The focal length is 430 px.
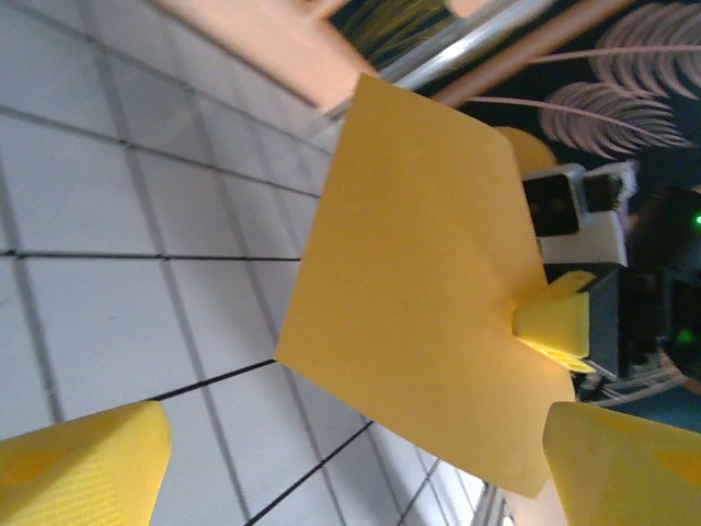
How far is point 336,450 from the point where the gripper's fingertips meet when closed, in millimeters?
349

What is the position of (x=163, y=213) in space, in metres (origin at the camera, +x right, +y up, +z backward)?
(-0.150, 0.043, -0.351)

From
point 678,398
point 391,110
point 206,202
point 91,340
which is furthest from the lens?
point 678,398

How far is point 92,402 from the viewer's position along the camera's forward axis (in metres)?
0.240

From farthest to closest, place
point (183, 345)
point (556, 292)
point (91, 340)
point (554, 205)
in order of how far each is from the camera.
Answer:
point (183, 345)
point (554, 205)
point (91, 340)
point (556, 292)

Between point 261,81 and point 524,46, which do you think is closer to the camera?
point 261,81

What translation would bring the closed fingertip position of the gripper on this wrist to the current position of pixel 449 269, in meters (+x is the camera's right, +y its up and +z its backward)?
(0.050, 0.032, -0.128)

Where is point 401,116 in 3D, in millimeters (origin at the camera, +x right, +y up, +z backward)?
(26, 72, -209)

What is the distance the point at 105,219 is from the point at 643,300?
1.144 ft

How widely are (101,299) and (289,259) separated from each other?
0.235 m

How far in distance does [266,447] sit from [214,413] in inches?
2.23

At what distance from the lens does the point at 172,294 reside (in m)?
0.323

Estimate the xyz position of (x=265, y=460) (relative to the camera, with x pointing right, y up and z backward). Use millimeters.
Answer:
(-63, -149, -330)

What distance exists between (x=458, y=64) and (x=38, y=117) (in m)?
0.716

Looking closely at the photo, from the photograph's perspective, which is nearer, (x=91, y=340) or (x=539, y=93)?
(x=91, y=340)

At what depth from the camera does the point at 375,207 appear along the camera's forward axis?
216 mm

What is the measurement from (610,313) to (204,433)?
0.863 ft

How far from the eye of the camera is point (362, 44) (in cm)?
71.7

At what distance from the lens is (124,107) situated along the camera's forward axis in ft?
1.190

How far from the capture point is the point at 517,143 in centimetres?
76.1

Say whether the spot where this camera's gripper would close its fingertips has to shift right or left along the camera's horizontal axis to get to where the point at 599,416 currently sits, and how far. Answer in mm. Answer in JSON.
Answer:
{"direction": "right", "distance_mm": 46}

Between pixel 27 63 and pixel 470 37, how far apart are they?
694mm

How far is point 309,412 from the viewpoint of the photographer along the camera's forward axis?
40.1 centimetres

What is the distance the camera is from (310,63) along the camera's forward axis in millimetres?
704

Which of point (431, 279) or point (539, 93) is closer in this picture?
point (431, 279)

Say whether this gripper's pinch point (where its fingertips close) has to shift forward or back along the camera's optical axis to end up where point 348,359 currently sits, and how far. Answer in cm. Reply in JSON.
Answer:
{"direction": "forward", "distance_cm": 13.0}

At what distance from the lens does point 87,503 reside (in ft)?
0.220
